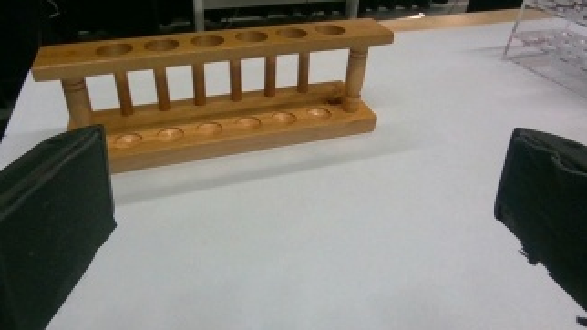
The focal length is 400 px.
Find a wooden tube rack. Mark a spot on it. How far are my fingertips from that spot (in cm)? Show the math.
Where the fingertips would meet: at (299, 152), depth: about 11.4 cm
Wooden tube rack: at (174, 130), depth: about 30.3 cm
Ahead = object depth - fingertip depth = 30.3 - 11.4 = 18.9 cm
Right of the fingertips: about -8.0 cm
Down from the fingertips: about -0.5 cm
Straight-line distance = sqrt(ahead^2 + right^2 + down^2) = sqrt(18.9^2 + (-8.0)^2 + (-0.5)^2) = 20.5 cm
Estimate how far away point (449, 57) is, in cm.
46.7
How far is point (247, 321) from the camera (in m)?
0.192
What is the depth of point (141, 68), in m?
0.246
